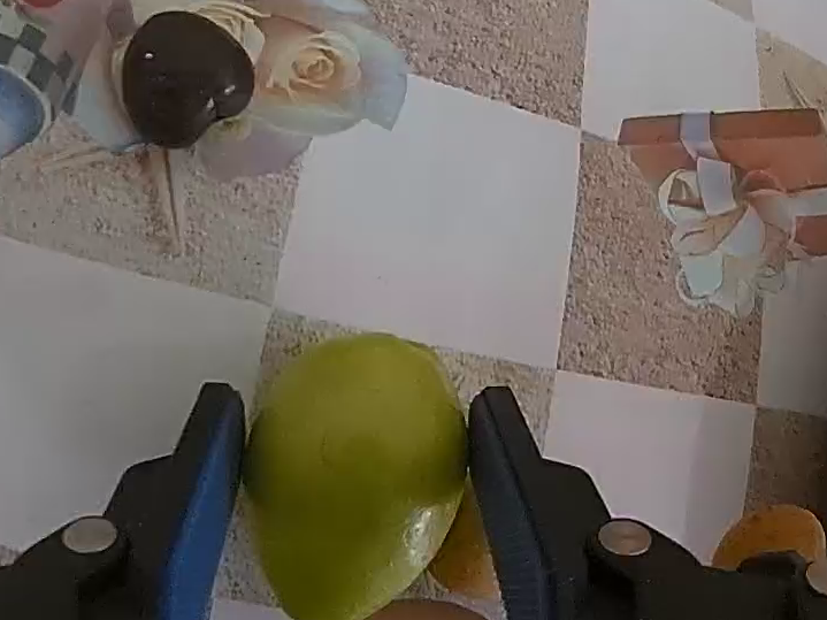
If a visual-servo error is the green fruit located at (x=353, y=476)'s pixel position minus the dark plum's, does the x part of that error point left or right?
right
After an up-down flip of the picture, where would the green fruit located at (x=353, y=476) sit relative to the dark plum: right or left?
right
